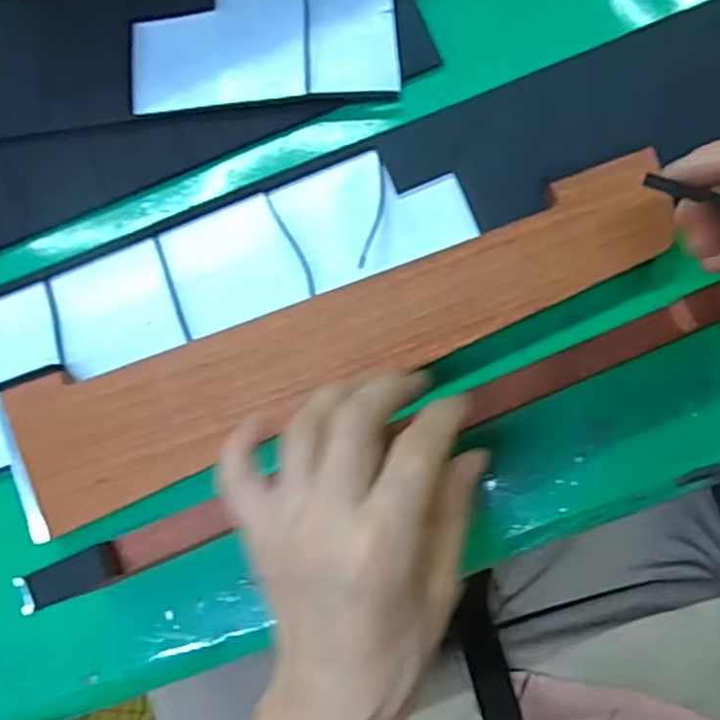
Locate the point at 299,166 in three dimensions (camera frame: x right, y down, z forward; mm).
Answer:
(-33, -105, 382)

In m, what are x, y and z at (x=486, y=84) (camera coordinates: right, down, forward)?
(0.068, -0.148, 0.378)

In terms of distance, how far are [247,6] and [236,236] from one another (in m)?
0.13

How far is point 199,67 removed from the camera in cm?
39.5

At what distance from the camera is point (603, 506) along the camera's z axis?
343mm

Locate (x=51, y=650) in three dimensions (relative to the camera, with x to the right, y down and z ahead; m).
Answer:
(-0.163, 0.153, 0.365)

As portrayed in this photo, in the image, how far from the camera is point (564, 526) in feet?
1.12

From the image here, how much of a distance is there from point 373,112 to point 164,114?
11.6 centimetres

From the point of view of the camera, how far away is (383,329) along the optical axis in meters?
0.34

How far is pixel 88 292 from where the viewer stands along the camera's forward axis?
1.255 feet

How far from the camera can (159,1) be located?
408 millimetres

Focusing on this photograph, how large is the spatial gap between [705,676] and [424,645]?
9.57 inches

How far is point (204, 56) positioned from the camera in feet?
1.30

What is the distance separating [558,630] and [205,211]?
327 mm

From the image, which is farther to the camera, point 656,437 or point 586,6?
point 586,6

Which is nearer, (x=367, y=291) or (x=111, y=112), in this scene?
(x=367, y=291)

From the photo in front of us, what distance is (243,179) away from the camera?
1.261 ft

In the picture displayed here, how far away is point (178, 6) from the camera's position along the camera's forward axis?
1.329ft

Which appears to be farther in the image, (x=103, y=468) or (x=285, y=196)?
(x=285, y=196)

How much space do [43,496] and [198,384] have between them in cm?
9.5

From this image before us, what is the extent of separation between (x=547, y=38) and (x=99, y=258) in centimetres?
27.1
